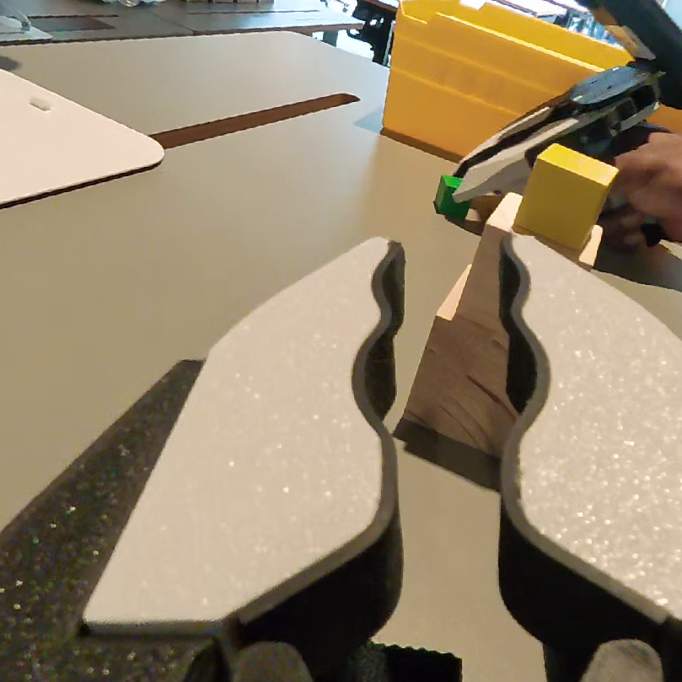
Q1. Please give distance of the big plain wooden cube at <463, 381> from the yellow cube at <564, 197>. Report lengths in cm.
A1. 7.7 cm

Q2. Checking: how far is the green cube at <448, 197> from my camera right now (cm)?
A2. 44.1 cm

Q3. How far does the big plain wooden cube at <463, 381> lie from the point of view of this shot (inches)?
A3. 9.8 in

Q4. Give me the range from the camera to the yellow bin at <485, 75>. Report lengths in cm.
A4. 51.4 cm

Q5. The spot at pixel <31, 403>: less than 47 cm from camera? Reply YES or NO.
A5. YES

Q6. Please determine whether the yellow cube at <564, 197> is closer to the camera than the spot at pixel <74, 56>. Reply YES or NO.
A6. YES

